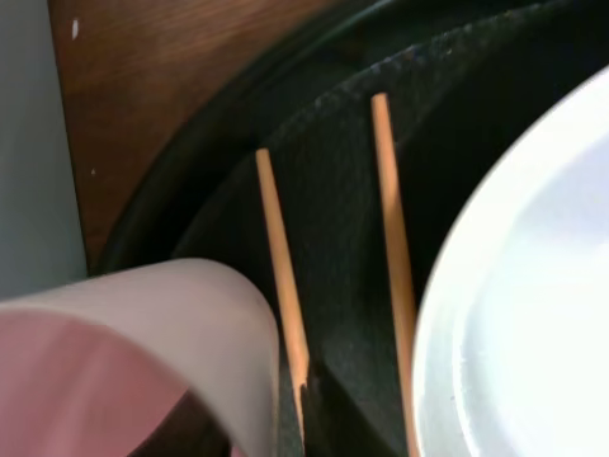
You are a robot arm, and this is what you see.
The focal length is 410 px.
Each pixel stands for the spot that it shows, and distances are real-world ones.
[request] Can you estimate how far the point at (330, 128) is from the point at (55, 236)?
[reply] 0.115 m.
[request] Please tell me the depth of the point at (481, 358) as seen from the camera.
[reply] 0.127 m.
[request] What is the Euclidean distance between the point at (481, 358) and the point at (570, 268)?
[reply] 0.036 m.
[request] Range to the point at (387, 59)?
[reply] 0.128 m.
[request] Distance of the point at (387, 59) relative to the point at (499, 250)?
[reply] 0.066 m.
[request] In this photo, does the point at (544, 424) lie less than 0.3 m from the point the shot was taken from?
[reply] Yes.
